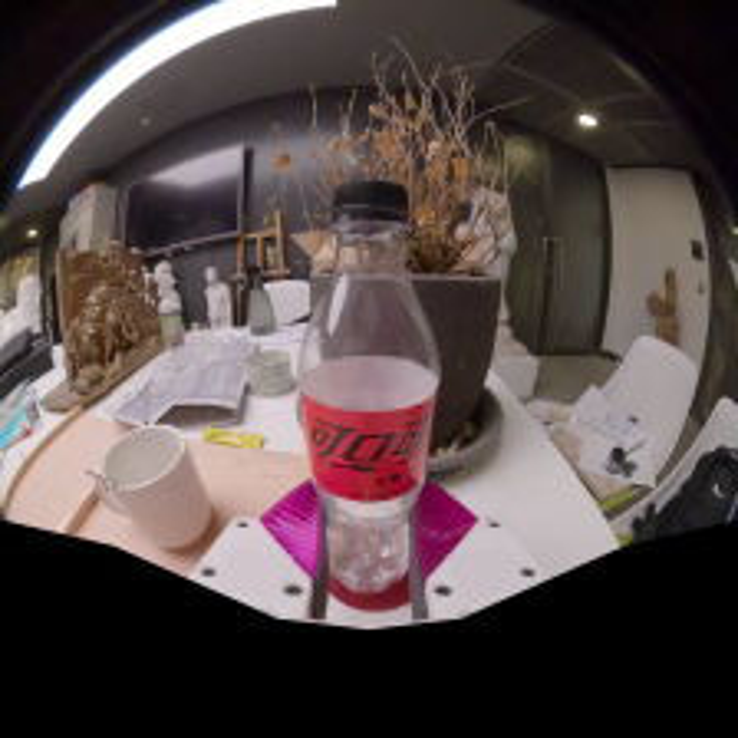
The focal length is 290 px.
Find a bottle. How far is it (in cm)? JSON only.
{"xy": [370, 367], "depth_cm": 8.4}
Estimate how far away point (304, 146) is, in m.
1.838
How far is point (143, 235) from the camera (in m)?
1.896
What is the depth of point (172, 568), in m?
0.147
